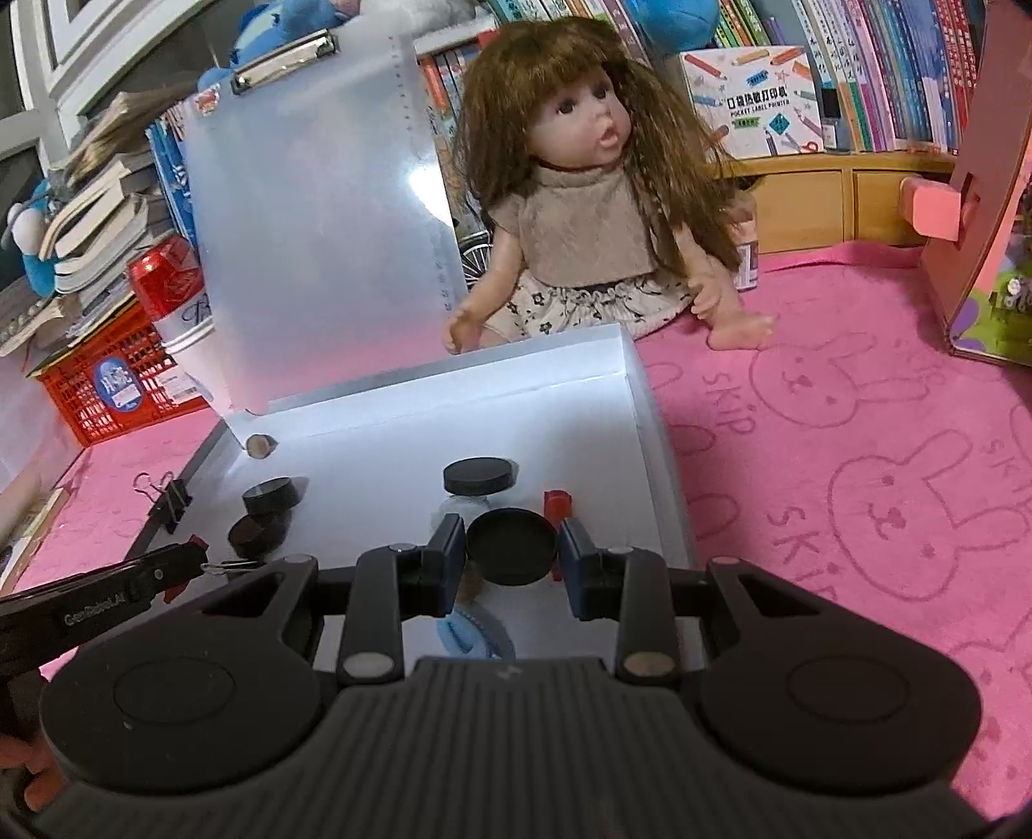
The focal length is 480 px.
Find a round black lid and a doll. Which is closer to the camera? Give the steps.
Round black lid: at (475, 476), depth ~ 22.7 cm
Doll: at (582, 155), depth ~ 25.8 cm
Comparison: 22.7 < 25.8
Answer: round black lid
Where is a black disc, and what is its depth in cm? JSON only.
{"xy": [510, 543], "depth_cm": 15.6}
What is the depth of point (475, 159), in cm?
29.2
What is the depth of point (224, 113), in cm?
31.2
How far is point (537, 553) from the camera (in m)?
0.15
